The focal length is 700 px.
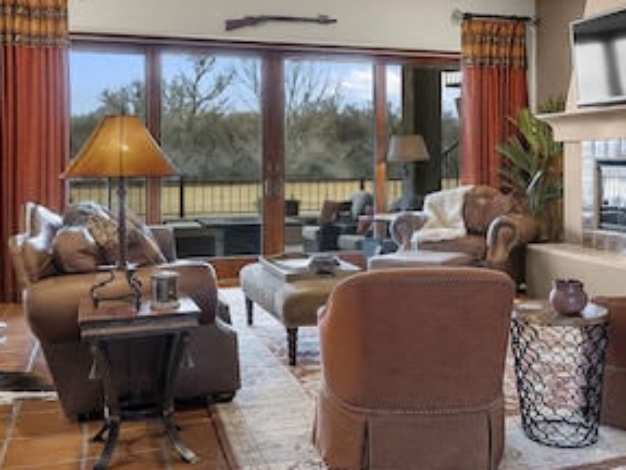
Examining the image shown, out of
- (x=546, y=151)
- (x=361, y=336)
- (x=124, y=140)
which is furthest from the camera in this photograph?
(x=546, y=151)

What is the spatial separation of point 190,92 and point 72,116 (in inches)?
42.3

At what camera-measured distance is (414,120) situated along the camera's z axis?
23.8 feet

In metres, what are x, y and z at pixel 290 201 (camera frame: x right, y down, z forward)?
(-0.22, -0.35, 6.94)

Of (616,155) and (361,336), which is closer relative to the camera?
(361,336)

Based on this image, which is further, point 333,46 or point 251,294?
point 333,46

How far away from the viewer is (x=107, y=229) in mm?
3656

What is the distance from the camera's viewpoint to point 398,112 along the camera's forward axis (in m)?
7.20

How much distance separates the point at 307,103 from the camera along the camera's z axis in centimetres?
689

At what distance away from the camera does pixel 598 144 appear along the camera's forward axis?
575cm

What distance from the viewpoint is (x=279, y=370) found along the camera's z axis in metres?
3.97

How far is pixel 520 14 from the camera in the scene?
23.6ft

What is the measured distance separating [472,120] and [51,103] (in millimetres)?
4055

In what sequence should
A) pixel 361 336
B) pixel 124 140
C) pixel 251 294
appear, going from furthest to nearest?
pixel 251 294
pixel 124 140
pixel 361 336

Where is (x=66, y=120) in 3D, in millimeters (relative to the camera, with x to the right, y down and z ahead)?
(-2124, -1001, 6012)

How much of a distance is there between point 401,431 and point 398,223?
3.66 meters

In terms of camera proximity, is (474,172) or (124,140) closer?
(124,140)

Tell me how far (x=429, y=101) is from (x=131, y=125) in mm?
4892

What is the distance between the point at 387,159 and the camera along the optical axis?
7.16 meters

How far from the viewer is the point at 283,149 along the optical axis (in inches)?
269

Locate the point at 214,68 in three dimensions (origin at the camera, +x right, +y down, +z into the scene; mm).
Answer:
(-944, -1608, 6583)

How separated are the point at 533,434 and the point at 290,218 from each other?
430 centimetres

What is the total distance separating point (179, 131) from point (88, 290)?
12.3 ft
